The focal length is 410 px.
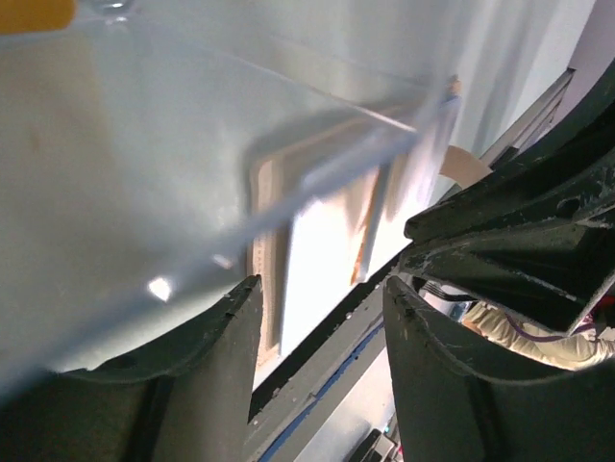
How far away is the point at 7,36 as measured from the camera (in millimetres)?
68

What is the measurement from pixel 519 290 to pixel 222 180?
0.139 meters

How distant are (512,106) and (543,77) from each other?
0.295 feet

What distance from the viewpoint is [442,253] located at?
18.0 cm

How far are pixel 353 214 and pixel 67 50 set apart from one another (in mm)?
142

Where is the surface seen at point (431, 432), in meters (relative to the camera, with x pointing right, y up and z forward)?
(0.025, -0.040, 0.080)

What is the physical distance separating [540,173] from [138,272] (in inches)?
6.27

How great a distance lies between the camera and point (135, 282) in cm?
11.3

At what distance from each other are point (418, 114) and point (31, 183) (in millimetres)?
176

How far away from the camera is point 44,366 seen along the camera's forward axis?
103 mm

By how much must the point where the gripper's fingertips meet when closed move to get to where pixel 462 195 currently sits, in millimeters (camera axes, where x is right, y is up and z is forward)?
(68, 36, 42)

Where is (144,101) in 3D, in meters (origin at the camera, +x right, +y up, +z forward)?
(-0.035, 0.028, 0.091)

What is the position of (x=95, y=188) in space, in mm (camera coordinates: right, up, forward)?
(-46, 9, 92)

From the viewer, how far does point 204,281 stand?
13.5 cm

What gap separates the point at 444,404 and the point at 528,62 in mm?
358

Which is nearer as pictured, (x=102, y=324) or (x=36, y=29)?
(x=36, y=29)

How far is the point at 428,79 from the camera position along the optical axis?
19.8cm

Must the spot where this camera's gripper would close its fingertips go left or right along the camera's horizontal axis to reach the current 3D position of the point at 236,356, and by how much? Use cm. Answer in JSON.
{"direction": "left", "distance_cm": 2.3}

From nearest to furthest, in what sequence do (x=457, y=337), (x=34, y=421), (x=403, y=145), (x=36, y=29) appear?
(x=34, y=421)
(x=36, y=29)
(x=457, y=337)
(x=403, y=145)

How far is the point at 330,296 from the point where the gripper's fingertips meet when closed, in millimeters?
78

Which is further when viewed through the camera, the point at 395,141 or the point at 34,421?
the point at 395,141

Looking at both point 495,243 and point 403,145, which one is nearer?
point 495,243

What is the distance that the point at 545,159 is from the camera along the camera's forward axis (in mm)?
167

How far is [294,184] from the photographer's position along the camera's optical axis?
0.151 m

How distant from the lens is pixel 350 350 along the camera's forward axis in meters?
0.298

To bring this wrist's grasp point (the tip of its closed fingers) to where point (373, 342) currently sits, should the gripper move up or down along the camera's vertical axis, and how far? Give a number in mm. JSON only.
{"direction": "down", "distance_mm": 71}

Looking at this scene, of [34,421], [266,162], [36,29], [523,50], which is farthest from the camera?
[523,50]
